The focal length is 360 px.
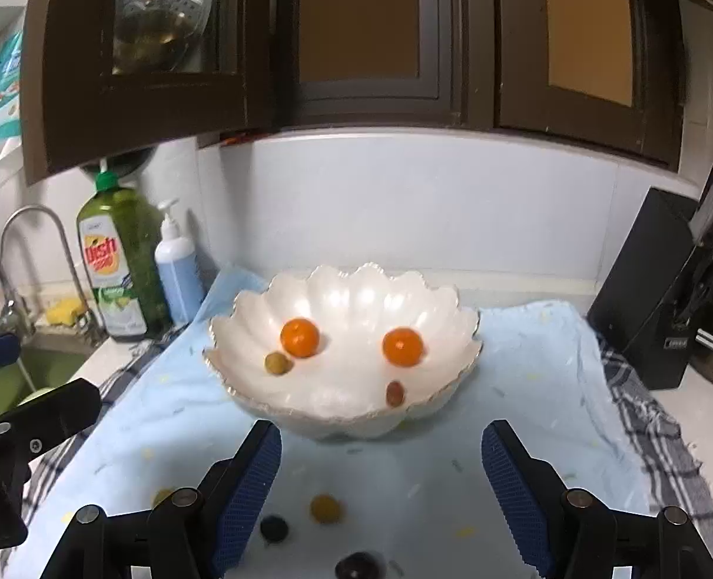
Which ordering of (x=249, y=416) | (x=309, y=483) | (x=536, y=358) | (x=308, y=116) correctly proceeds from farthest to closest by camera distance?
(x=308, y=116) → (x=536, y=358) → (x=249, y=416) → (x=309, y=483)

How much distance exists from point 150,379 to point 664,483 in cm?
56.4

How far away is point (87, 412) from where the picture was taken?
0.336 ft

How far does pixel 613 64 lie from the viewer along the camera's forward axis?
38.3 centimetres

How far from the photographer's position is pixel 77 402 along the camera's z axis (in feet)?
0.321

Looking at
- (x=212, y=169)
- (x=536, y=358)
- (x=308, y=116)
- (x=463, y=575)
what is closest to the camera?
(x=463, y=575)

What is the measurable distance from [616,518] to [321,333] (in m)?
0.409

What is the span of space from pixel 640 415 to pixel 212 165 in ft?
2.021

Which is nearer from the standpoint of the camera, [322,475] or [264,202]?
[322,475]

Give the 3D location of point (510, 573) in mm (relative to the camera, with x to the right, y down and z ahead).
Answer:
(103, 191, 174)

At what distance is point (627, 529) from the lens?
0.172 feet

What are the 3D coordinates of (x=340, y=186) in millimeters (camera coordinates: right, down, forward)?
(-21, -133, 457)

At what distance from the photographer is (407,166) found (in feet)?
1.430

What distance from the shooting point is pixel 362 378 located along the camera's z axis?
37.4 cm

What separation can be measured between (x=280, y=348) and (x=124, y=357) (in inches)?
9.47

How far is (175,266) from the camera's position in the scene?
449 mm

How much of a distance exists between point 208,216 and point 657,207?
1.891ft

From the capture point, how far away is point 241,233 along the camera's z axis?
1.633ft

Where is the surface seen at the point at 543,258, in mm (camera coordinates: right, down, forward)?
(264, -49, 468)

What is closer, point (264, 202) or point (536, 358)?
point (536, 358)

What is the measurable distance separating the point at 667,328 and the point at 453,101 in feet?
1.448

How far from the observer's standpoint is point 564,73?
1.332 feet

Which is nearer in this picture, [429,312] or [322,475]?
[322,475]
